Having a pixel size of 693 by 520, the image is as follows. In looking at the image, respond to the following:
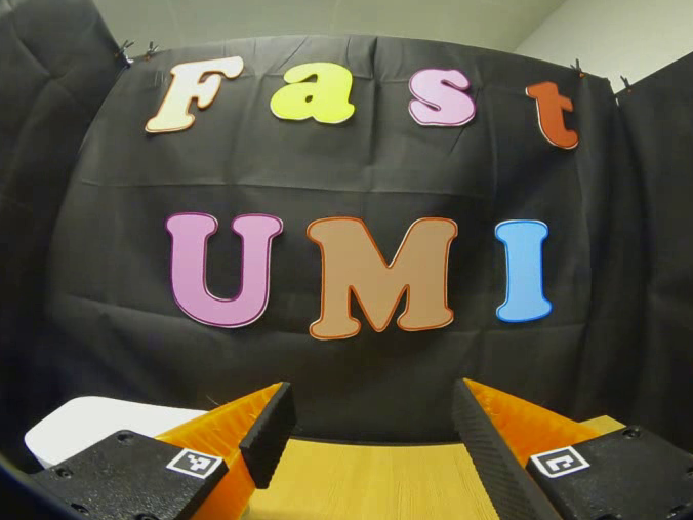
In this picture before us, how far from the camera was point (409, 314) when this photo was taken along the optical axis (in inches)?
27.61

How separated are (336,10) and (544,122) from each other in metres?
1.573

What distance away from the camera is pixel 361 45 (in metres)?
0.763

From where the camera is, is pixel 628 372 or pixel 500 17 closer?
pixel 628 372

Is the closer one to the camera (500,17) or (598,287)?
(598,287)

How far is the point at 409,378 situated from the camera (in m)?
0.702

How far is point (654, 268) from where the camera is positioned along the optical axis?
0.539m

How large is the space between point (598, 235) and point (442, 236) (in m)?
0.392

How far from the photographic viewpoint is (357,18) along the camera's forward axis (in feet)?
4.751

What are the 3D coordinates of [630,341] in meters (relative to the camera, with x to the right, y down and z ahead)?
(0.715, 0.266, 0.570)

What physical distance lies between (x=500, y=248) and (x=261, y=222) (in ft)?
1.823

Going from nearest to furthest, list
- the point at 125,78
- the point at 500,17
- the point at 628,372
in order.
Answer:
1. the point at 628,372
2. the point at 125,78
3. the point at 500,17

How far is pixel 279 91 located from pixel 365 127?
0.273 meters

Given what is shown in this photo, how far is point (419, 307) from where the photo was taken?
2.295 ft

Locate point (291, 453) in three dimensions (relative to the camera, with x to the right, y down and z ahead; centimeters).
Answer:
(-13.5, 50.5, 61.3)

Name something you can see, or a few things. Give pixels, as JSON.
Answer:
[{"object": "white garbage bin", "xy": [80, 427]}, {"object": "wooden counter", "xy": [357, 504]}]

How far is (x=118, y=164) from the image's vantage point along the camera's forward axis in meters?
0.720

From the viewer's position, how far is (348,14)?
1414 mm
